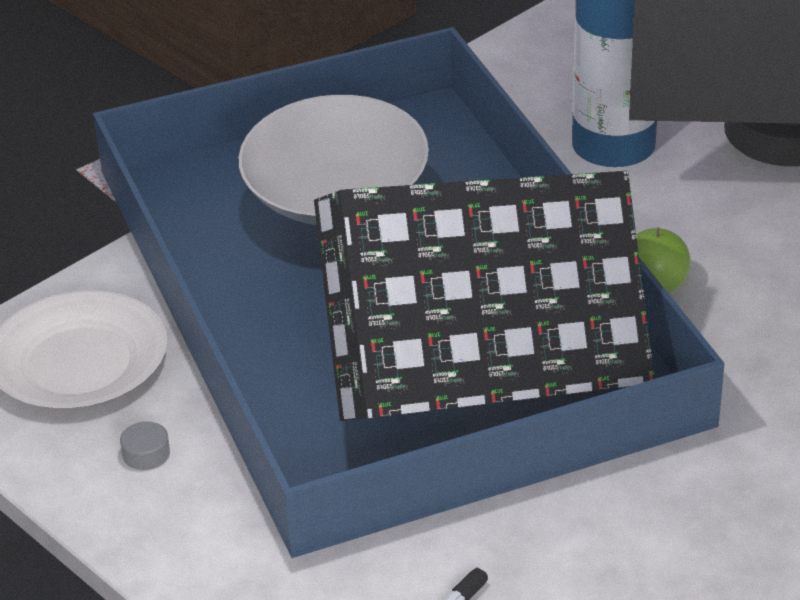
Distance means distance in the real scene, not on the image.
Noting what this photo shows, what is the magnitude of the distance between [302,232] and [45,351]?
11.47 inches

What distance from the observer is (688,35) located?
189.0cm

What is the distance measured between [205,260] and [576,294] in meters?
0.420

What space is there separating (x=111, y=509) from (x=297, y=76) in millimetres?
591

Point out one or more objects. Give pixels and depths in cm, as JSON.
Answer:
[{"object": "box", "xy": [482, 291], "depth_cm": 171.4}, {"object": "bowl", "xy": [330, 151], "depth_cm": 202.7}]

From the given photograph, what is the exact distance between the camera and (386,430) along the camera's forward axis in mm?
1795

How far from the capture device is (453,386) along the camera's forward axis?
1693 millimetres

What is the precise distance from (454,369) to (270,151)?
1.348 feet

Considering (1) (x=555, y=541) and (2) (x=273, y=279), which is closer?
(1) (x=555, y=541)

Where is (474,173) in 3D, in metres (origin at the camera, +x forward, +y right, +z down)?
(2.092, 0.077, -0.131)

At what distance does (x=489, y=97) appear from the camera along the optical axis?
211.2cm

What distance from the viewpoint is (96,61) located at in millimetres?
3487

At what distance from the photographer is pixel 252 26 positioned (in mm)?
3290

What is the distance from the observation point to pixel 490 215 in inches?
67.90

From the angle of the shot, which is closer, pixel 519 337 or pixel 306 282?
pixel 519 337

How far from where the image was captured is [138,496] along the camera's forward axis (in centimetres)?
174.6

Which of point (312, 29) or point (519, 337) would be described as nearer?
point (519, 337)

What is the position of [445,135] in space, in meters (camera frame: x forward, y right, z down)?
(2.147, 0.048, -0.174)
